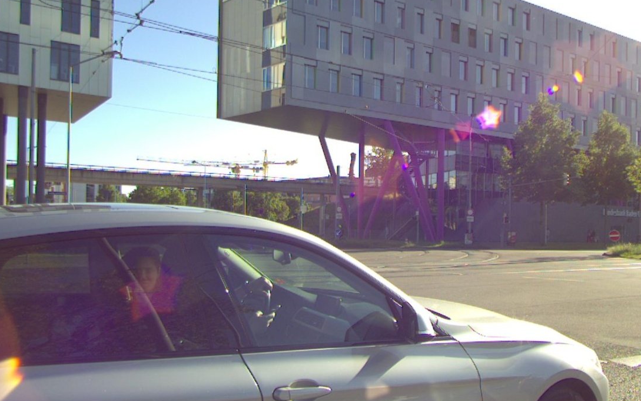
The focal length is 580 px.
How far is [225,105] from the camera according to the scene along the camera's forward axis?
58327mm

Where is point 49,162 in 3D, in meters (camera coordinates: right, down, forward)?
(-30.28, -4.02, 63.53)

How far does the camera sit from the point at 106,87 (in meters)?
43.2

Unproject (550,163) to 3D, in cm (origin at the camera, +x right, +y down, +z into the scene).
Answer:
(2018, -307, 5209)

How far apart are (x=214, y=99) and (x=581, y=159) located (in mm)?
39348

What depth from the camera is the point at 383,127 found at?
59.5 m

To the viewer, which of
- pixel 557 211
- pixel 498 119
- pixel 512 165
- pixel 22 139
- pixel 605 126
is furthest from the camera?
pixel 557 211

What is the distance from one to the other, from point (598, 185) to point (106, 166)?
53530mm

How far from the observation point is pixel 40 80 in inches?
1595

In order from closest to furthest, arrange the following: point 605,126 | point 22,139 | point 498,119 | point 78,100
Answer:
point 22,139 < point 78,100 < point 605,126 < point 498,119

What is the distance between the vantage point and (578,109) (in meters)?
78.4

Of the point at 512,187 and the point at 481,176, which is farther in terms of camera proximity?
the point at 481,176

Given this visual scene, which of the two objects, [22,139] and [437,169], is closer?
[22,139]

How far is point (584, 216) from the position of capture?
259ft

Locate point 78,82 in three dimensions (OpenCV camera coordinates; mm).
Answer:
(-17757, -8294, 41998)

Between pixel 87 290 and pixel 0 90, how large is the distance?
45.9m

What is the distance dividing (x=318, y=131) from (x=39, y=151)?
34.4 meters

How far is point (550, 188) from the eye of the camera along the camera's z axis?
177 ft

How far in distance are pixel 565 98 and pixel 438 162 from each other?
2462 cm

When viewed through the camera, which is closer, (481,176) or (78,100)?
(78,100)

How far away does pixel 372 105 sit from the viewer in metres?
58.0

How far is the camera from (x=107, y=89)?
43119 mm

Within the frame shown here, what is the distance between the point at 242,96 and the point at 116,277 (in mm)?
55857
